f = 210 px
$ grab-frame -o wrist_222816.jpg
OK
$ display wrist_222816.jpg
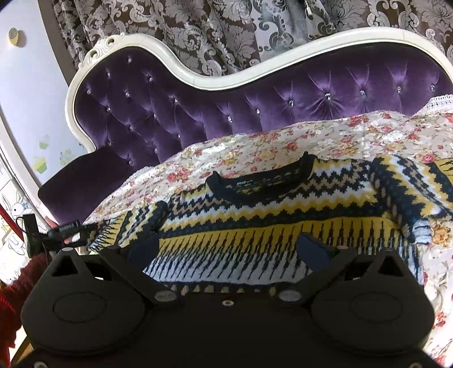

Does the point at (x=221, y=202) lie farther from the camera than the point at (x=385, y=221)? Yes
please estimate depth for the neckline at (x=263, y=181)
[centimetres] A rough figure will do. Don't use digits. Thirty-two centimetres
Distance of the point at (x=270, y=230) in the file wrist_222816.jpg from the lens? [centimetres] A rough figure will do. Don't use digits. Twenty-three centimetres
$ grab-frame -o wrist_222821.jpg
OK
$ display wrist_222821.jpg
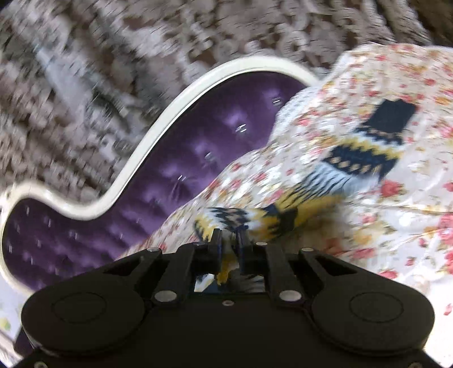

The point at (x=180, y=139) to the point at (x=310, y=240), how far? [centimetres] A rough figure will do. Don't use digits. Thirty-six centimetres
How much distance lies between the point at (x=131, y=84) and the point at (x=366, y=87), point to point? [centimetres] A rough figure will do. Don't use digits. Fifty-two centimetres
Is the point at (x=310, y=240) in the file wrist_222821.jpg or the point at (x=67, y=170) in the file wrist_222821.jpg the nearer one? The point at (x=310, y=240) in the file wrist_222821.jpg
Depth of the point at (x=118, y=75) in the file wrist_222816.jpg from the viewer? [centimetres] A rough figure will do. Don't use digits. Fifty-eight centimetres
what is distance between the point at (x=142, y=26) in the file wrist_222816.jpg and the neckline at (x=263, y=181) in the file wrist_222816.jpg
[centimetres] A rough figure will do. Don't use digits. Sixty-nine centimetres
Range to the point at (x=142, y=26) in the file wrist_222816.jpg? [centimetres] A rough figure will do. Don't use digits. Fifty-four centimetres
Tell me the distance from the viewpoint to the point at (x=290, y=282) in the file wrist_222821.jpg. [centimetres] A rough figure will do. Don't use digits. Six centimetres
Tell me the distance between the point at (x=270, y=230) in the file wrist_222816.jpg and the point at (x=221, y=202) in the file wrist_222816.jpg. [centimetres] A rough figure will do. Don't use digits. Ten centimetres
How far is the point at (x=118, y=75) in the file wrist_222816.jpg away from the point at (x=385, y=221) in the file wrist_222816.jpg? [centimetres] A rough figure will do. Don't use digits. Seventy-nine centimetres
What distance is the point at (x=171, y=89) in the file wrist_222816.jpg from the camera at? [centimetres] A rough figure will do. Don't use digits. Fifty-nine centimetres
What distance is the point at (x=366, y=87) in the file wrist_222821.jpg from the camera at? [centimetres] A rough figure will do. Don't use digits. Twenty-eight centimetres
